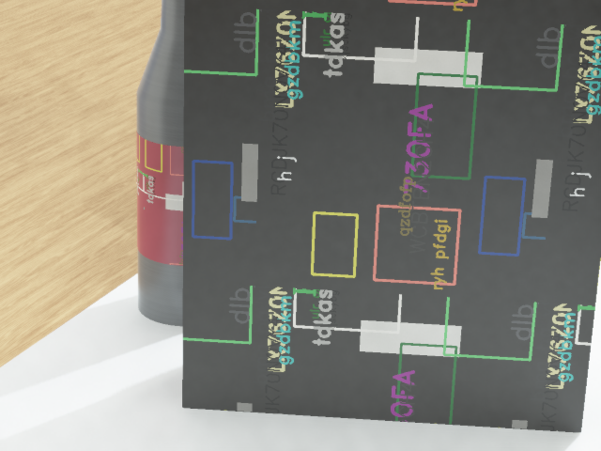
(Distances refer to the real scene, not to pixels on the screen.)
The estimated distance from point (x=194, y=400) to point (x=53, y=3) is 147.3 inches.
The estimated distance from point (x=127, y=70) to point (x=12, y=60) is 11.6 inches.
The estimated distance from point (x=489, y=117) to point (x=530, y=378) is 5.8 inches.
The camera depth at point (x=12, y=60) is 155.4 inches.
